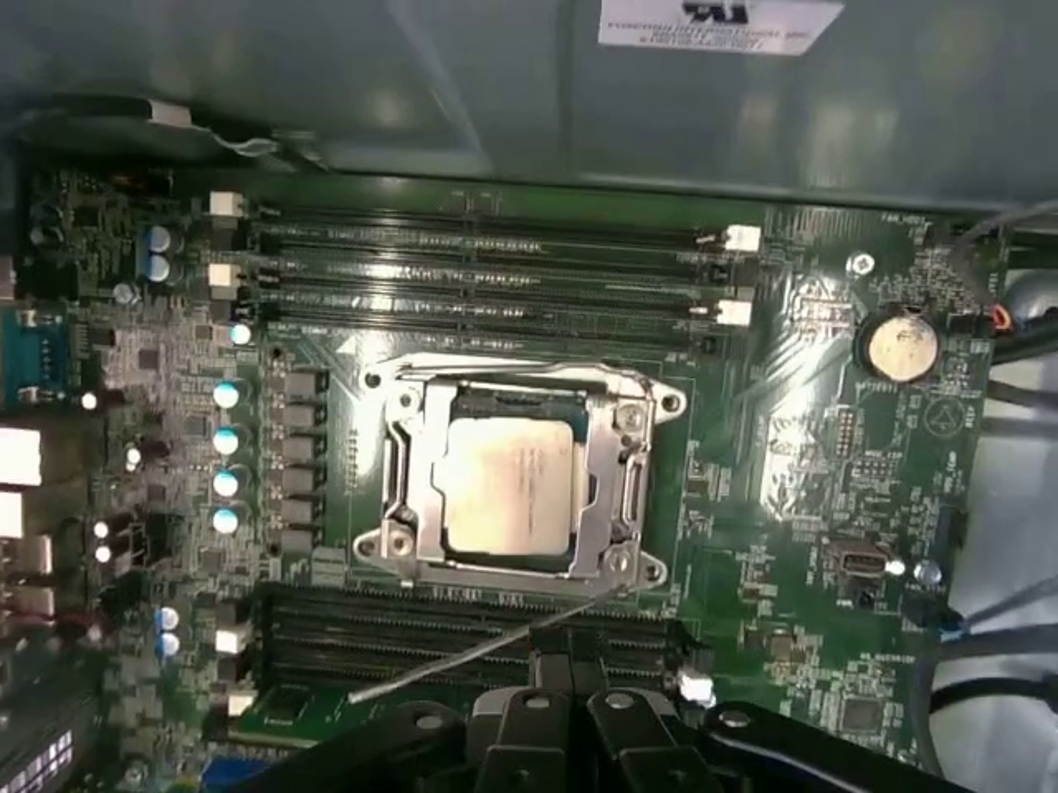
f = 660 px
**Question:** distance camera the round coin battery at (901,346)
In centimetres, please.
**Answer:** Around 19.7 cm.

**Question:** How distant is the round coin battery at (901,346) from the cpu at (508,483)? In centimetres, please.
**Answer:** roughly 12.7 cm

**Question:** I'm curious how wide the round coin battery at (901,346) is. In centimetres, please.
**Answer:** The round coin battery at (901,346): about 2.3 cm.

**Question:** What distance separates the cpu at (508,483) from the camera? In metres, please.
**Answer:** Estimated at 0.206 m.

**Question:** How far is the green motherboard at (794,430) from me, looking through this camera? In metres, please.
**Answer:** Estimated at 0.208 m.

